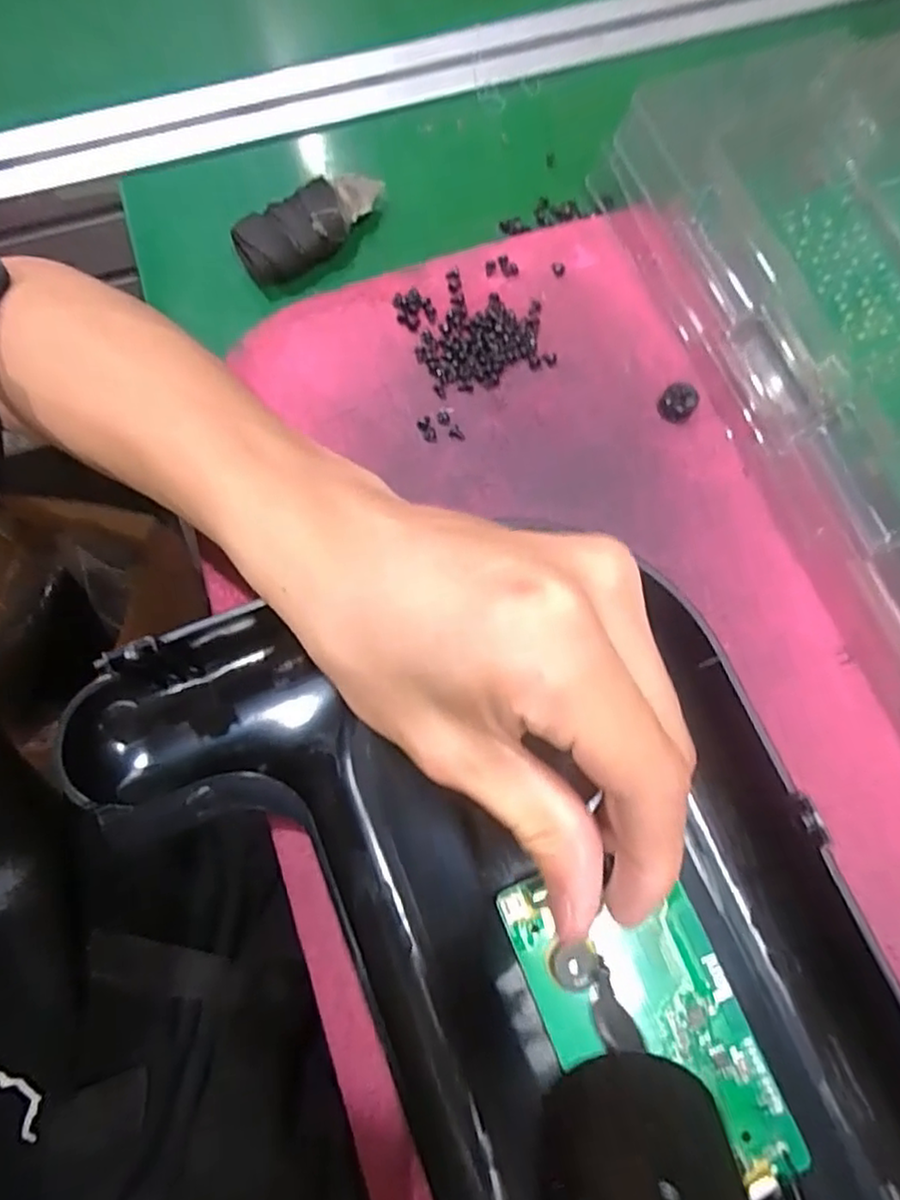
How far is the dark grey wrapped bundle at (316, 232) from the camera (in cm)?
30.5
